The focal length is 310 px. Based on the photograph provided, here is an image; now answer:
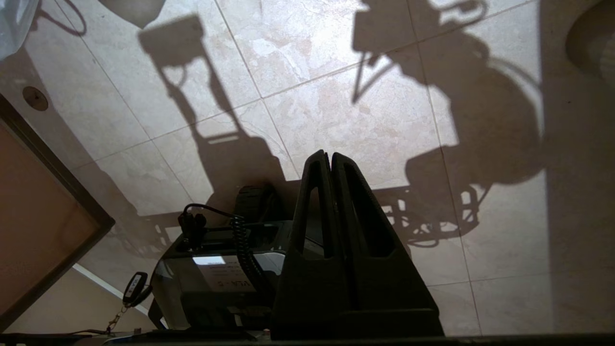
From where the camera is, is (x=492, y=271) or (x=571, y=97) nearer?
(x=571, y=97)

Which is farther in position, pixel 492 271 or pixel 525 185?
pixel 492 271

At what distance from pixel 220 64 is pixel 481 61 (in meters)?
0.47

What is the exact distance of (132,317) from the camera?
1.11m

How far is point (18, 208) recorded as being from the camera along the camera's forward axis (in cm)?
72.1

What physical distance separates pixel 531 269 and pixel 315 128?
0.63 m

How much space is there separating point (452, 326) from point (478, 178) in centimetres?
51.6

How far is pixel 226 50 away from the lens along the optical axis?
0.59m

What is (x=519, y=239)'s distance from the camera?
2.309 feet

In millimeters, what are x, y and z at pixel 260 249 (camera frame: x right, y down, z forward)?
(-78, 121, 502)

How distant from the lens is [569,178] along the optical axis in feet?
1.98

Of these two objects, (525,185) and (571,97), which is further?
(525,185)

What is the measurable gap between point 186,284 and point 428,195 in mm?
528

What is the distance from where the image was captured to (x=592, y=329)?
0.81 metres

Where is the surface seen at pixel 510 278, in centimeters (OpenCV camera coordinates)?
(50.6, 26.0, 77.2)

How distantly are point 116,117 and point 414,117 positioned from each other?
65.9cm

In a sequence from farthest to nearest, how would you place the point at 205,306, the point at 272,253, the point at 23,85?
the point at 23,85 → the point at 205,306 → the point at 272,253

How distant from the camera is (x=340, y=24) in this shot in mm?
528

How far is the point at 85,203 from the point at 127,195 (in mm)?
123

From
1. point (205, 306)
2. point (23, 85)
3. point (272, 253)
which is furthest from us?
point (23, 85)

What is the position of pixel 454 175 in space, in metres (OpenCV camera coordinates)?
(0.303, 0.001, 0.644)

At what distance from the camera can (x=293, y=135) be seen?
66.0 cm

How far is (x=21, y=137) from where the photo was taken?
2.475ft
